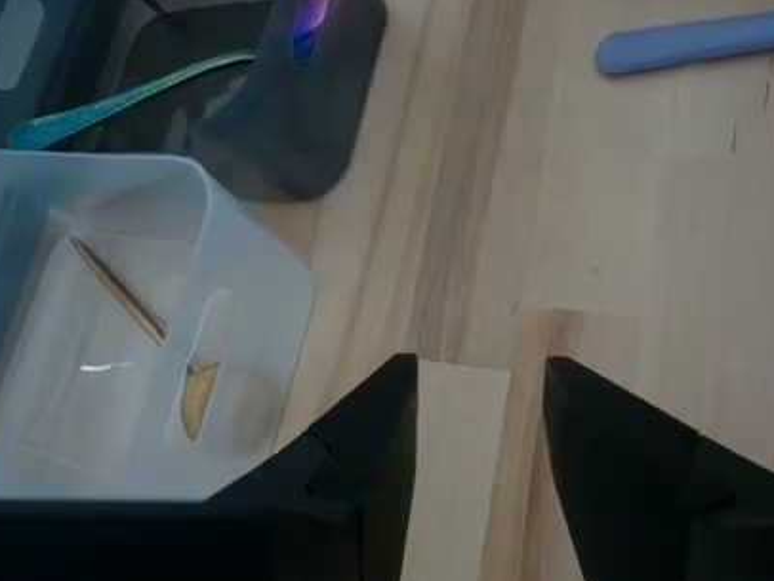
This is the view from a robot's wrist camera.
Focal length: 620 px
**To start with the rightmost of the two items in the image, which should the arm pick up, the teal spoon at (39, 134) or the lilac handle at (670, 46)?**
the lilac handle

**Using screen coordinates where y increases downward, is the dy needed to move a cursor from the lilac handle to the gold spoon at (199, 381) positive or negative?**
positive

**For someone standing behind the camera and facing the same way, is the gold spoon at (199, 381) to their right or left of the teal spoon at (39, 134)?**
right

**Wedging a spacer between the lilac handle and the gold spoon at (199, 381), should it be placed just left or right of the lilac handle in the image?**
left

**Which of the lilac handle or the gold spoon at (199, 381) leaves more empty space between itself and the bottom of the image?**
the lilac handle

